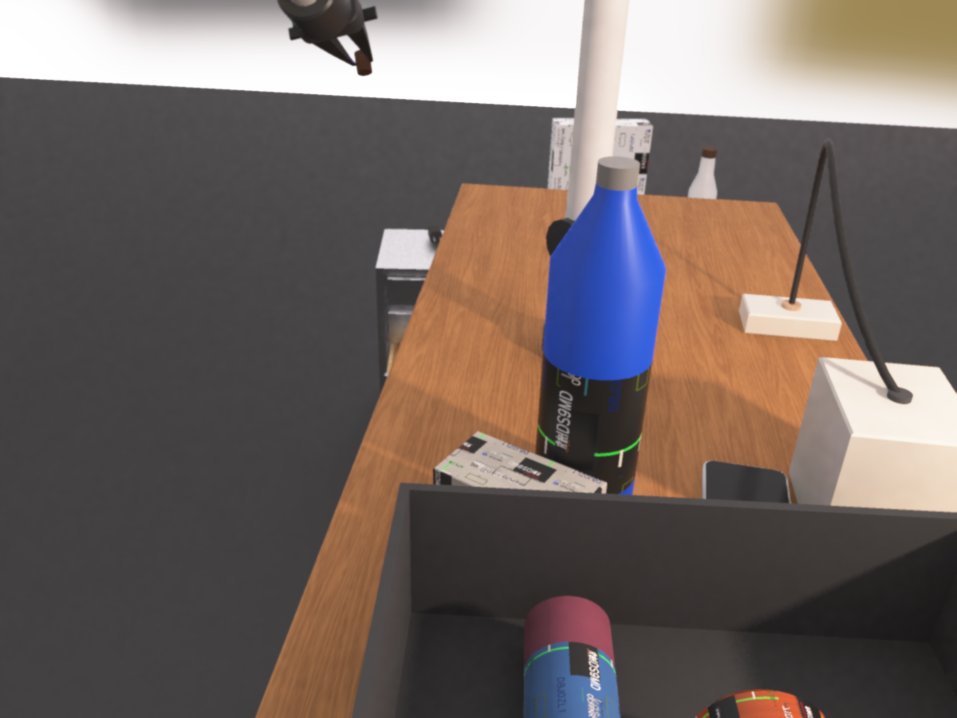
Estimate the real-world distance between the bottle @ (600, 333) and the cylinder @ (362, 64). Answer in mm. approximately 708 mm
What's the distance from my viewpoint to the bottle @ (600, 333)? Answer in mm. approximately 636 mm
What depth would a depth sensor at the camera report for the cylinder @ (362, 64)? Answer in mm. approximately 1176 mm
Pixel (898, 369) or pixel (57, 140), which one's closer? pixel (898, 369)
